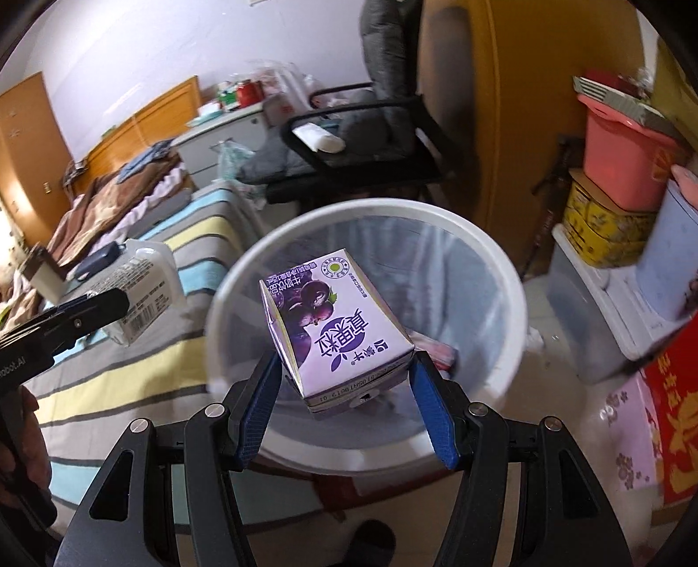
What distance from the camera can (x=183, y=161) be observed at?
83.7cm

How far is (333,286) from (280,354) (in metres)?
0.040

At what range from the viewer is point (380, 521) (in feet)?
1.385

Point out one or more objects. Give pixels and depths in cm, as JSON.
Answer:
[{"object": "purple juice carton", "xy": [336, 324], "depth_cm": 11.4}, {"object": "white bin", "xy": [495, 262], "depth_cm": 18.4}]

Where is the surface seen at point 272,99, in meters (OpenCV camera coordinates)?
(-0.278, -0.683, 0.804)

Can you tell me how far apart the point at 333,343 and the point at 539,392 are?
27.66 inches

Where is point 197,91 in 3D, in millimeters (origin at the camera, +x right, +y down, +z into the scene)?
(-719, -934, 914)

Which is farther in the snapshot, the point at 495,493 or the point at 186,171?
the point at 186,171

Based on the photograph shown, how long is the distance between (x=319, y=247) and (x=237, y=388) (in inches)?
8.43

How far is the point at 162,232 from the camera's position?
0.354 metres

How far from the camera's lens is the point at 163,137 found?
103.5 cm

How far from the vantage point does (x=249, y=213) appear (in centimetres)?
45.8

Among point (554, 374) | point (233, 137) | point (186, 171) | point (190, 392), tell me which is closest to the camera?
point (190, 392)

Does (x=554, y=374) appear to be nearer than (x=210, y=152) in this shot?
Yes

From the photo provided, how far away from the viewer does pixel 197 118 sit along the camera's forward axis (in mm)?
853

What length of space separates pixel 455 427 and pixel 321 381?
52 mm

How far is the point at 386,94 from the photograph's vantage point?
1.507 feet

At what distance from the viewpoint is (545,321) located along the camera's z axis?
25.70 inches
